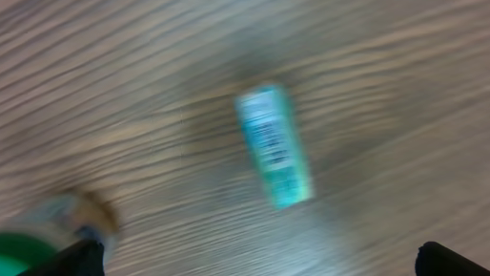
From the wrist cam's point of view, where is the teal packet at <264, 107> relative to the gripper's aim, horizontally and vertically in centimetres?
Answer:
left 0.3 centimeters / up 1.8 centimeters
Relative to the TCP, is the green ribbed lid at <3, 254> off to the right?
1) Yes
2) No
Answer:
2) No
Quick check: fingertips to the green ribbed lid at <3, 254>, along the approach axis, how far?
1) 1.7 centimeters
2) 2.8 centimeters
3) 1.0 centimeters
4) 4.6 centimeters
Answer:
4) 4.6 centimeters
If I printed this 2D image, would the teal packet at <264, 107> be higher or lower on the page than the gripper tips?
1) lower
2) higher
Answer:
2) higher
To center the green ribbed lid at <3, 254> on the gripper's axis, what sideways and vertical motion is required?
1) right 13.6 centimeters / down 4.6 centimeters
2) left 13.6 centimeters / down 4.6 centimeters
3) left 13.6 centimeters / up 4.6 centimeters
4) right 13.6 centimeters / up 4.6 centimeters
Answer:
2) left 13.6 centimeters / down 4.6 centimeters
